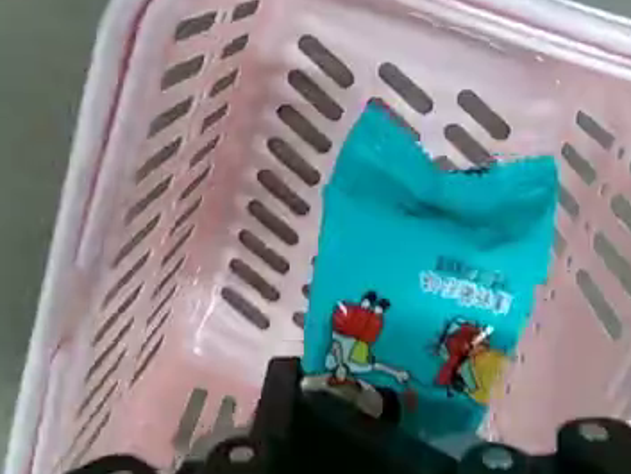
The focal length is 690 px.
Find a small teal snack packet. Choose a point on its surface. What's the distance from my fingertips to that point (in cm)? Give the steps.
Where the fingertips would meet: at (311, 387), depth ≈ 15.6 cm
Small teal snack packet: at (435, 267), depth ≈ 13.7 cm
Forward = object depth − fingertip depth = 13.7 − 15.6 = -1.9 cm
Right of the fingertips ≈ 2.6 cm
Down from the fingertips ≈ -3.0 cm
Straight-line distance = √(forward² + right² + down²) = √((-1.9)² + 2.6² + (-3.0)²) = 4.4 cm
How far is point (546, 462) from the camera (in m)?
0.106
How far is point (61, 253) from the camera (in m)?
0.208
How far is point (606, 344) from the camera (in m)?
0.239
